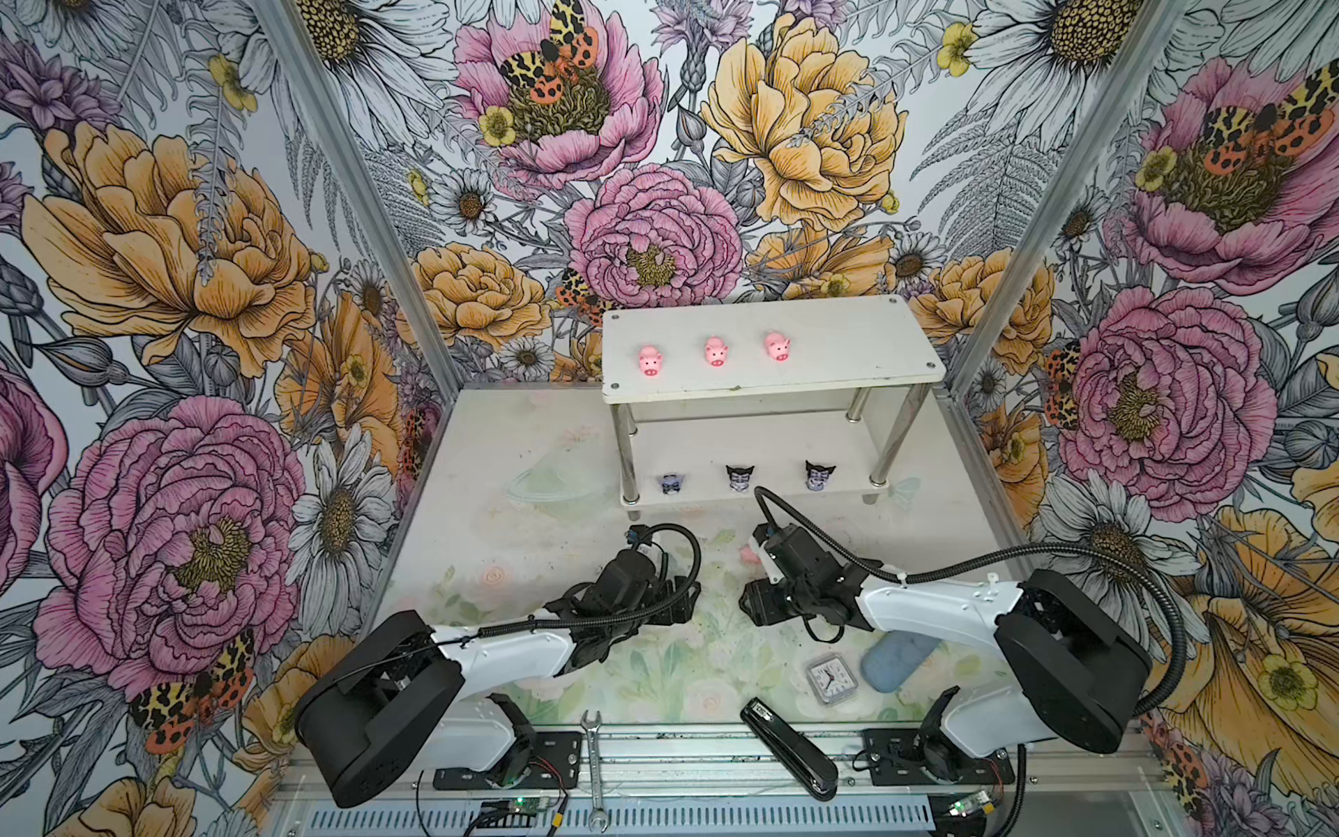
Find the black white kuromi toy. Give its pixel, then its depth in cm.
(739, 477), 93.8 cm
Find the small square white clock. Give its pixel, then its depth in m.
(833, 680), 0.806 m
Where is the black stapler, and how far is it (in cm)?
(800, 759), 70.6 cm
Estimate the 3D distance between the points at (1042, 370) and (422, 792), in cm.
122.5
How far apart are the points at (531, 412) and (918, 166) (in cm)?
88.9
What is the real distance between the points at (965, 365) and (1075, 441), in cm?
34.8
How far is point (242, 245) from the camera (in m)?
0.67
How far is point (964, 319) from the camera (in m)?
1.15
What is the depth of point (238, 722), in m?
0.66
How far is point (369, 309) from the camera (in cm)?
94.0
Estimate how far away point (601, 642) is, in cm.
65.7
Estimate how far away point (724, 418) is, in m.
1.11
